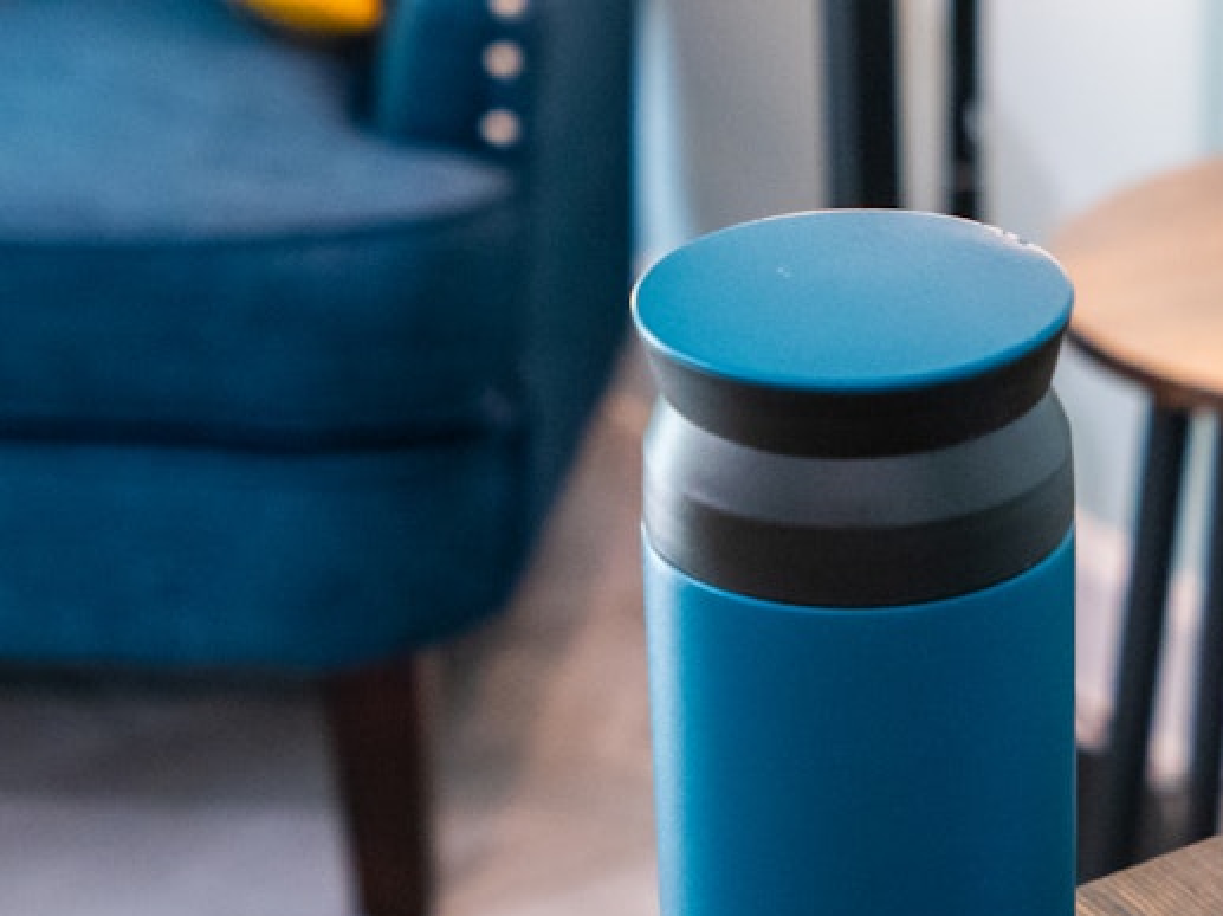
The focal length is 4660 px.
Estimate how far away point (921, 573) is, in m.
0.79
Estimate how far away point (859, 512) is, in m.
0.79
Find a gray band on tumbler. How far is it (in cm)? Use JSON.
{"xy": [857, 512], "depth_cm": 78.9}
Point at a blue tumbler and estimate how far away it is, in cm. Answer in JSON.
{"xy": [862, 779], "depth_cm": 80.4}
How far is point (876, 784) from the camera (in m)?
0.81
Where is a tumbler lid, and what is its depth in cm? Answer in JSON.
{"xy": [852, 330], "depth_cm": 79.5}
